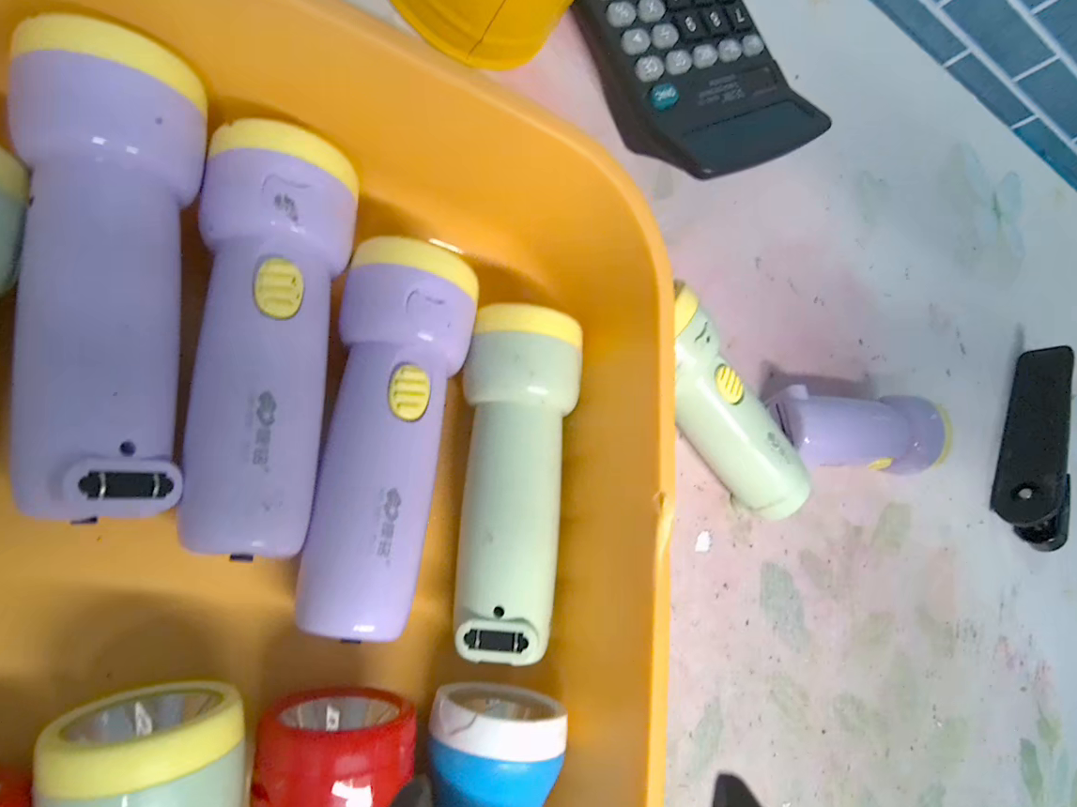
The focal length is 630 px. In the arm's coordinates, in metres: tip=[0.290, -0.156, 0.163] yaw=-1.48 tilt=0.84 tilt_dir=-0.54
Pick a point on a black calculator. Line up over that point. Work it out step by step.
Black calculator: pixel (706, 109)
Where the gripper would land: (332, 654)
Gap right in the picture ≈ 0.158 m
Gap up in the picture ≈ 0.237 m
Picture right, in the arm's axes = (cos(yaw), sin(yaw)) = (cos(-1.48), sin(-1.48)) = (0.091, -0.996)
Picture up, in the arm's axes = (-sin(yaw), cos(yaw)) = (0.996, 0.091)
Move = gap right · picture right + gap up · picture up = 0.158 · (0.091, -0.996) + 0.237 · (0.996, 0.091) = (0.250, -0.136) m
Goal = tip + move = (0.290, -0.156) + (0.250, -0.136) = (0.540, -0.292) m
Distance to move = √(0.250² + (-0.136)²) = 0.285 m
Lined up before moving (within 0.02 m)? 0.285 ≥ 0.02, so no
